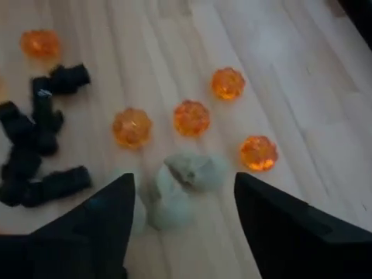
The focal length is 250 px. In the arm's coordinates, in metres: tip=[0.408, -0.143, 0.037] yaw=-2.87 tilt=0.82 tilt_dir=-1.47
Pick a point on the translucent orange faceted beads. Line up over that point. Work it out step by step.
Translucent orange faceted beads: at (132, 127)
Going straight down, the gripper lands at: (170, 199)
Offset right in the picture ≈ -0.022 m
Offset up in the picture ≈ 0.039 m
Picture right, in the arm's axes = (cos(yaw), sin(yaw)) = (cos(-2.87), sin(-2.87)) = (-0.963, -0.268)
Picture up, in the arm's axes = (-sin(yaw), cos(yaw)) = (0.268, -0.963)
Move = offset right * picture right + offset up * picture up = -0.022 * (-0.963, -0.268) + 0.039 * (0.268, -0.963) = (0.032, -0.032) m
New position = tip + move = (0.408, -0.143) + (0.032, -0.032) = (0.440, -0.175) m
Length of the move = sqrt(0.032^2 + (-0.032)^2) = 0.045 m
Lined up before moving (within 0.02 m)? 0.045 >= 0.02, so no
